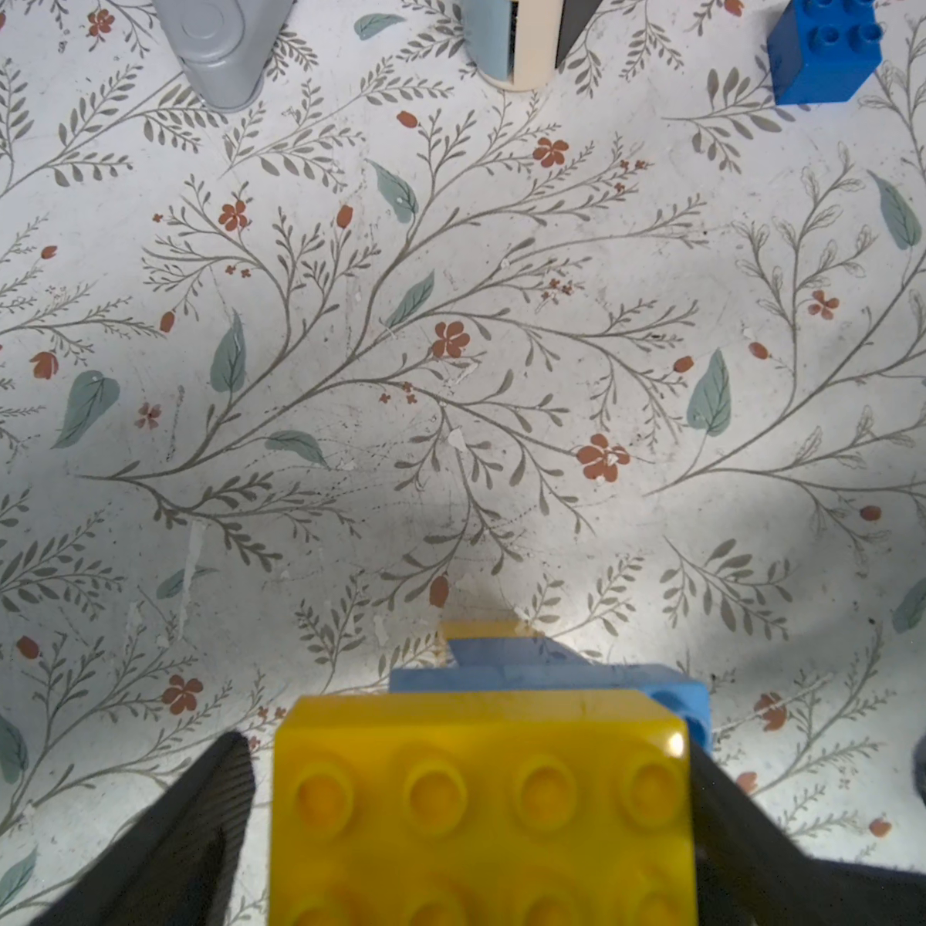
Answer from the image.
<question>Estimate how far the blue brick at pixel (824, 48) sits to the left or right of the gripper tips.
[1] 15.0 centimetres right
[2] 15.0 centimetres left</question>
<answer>1</answer>
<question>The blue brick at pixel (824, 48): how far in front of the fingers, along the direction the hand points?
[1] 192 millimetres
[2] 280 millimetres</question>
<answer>1</answer>
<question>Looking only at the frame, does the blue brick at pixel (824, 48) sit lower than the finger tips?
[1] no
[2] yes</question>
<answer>1</answer>
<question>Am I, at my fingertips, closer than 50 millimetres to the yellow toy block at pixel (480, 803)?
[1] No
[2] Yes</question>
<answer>2</answer>
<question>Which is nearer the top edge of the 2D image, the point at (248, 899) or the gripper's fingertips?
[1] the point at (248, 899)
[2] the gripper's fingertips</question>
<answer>2</answer>
